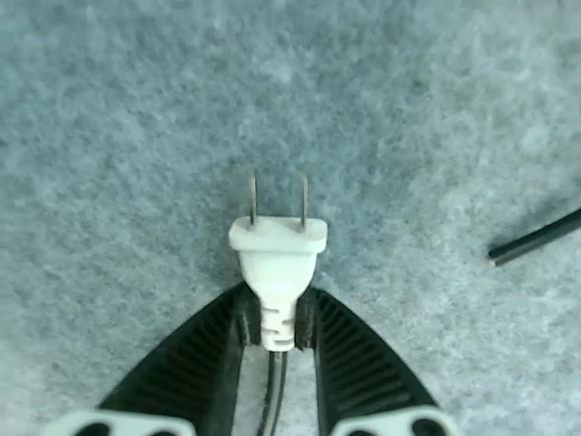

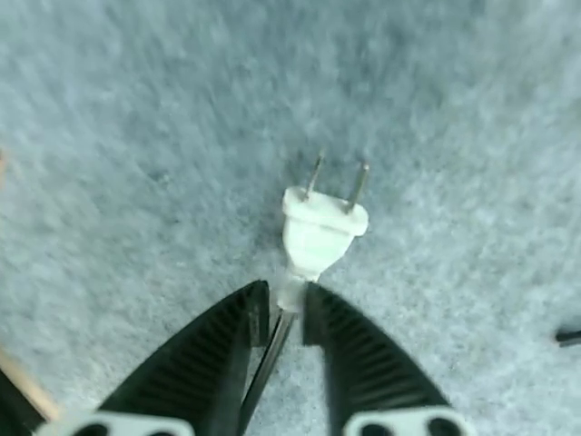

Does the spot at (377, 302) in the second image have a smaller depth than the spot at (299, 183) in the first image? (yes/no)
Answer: No.
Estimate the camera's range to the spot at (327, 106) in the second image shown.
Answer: Around 10.9 cm.
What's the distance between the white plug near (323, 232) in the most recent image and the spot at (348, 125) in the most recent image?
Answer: Around 3.0 cm.
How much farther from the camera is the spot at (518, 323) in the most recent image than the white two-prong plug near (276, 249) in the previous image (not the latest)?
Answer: 4.0 cm.
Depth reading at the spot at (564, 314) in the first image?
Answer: Around 12.1 cm.
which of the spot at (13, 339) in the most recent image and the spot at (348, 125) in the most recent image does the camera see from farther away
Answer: The spot at (13, 339) in the most recent image.
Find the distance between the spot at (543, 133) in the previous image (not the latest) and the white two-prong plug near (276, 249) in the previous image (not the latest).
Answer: Around 7.2 cm.
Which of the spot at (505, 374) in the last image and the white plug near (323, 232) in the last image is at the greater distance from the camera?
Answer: The spot at (505, 374) in the last image.
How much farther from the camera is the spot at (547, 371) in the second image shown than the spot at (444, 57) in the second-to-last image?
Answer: 4.9 cm.
